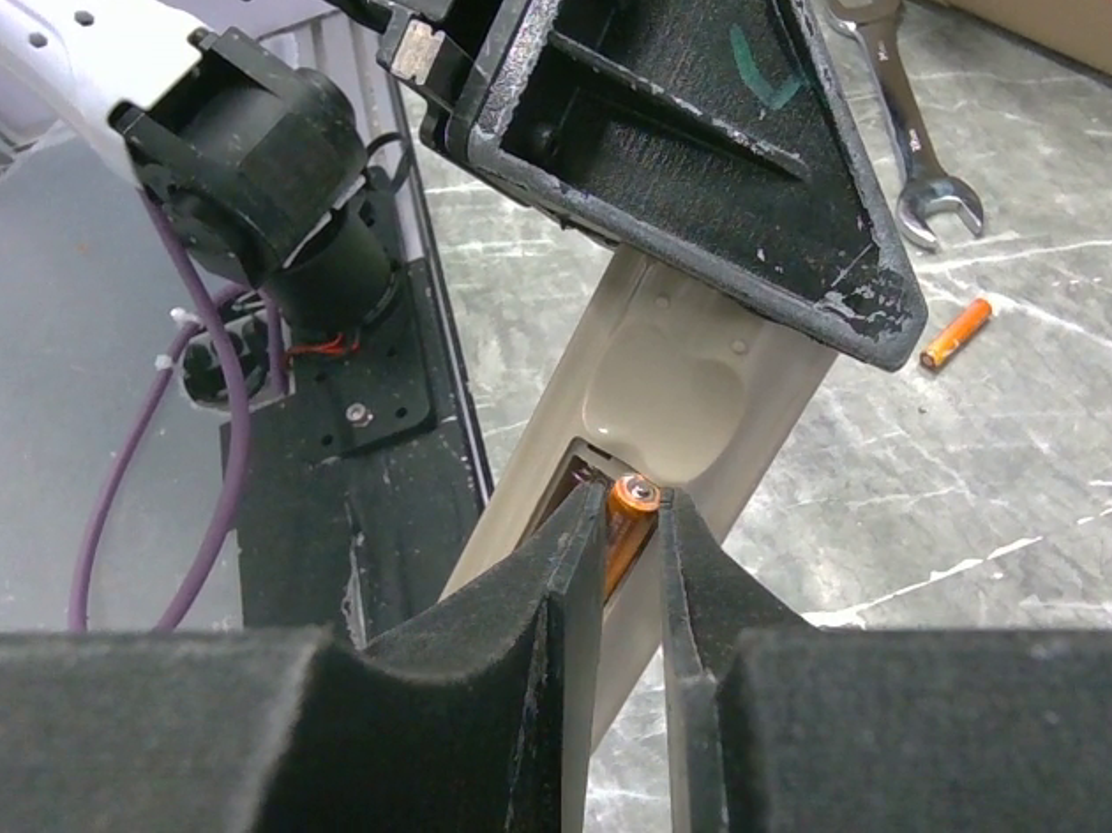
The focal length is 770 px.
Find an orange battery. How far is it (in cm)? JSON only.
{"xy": [966, 325], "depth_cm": 36.5}
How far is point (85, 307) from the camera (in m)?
0.470
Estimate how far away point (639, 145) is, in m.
0.135
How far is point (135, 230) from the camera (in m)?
0.498
